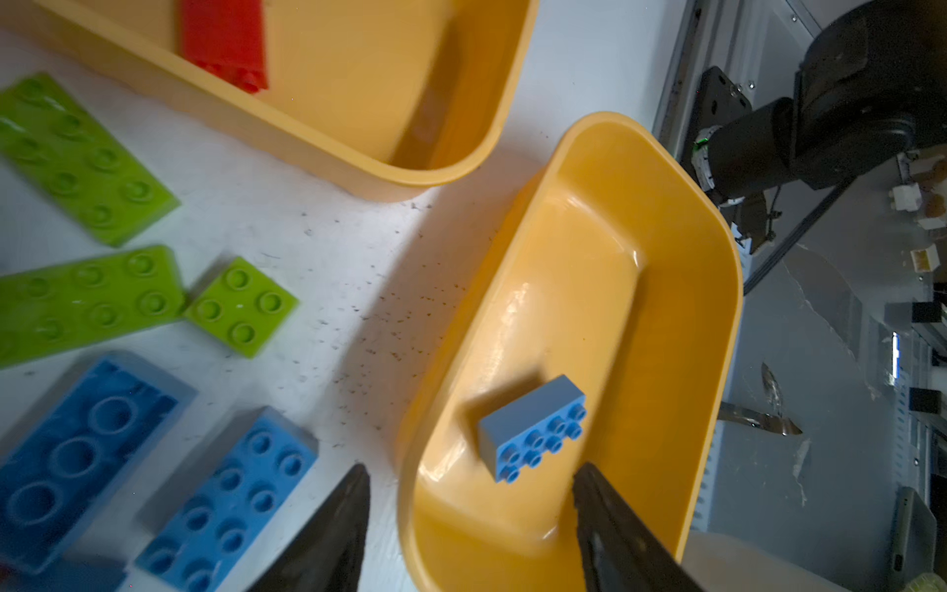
The small blue brick located at <528, 428> sits, compared with the green brick located at <129, 194>, to the right in the photo.
Vertical direction in the photo, the green brick located at <129, 194> to the small blue brick located at <528, 428>: down.
